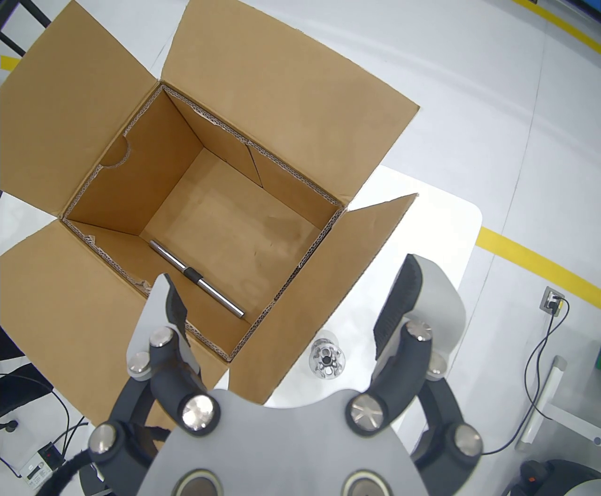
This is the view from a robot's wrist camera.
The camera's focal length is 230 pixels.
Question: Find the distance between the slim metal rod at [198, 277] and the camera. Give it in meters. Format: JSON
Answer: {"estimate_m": 0.408}

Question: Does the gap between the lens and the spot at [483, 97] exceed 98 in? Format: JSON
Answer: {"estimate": false}

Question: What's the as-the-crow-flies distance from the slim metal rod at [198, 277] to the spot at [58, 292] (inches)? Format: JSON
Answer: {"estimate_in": 7.3}

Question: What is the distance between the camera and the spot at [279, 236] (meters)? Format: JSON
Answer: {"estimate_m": 0.426}

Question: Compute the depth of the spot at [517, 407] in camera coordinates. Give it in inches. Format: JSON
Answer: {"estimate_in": 36.9}

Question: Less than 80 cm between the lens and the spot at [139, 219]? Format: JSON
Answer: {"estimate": true}

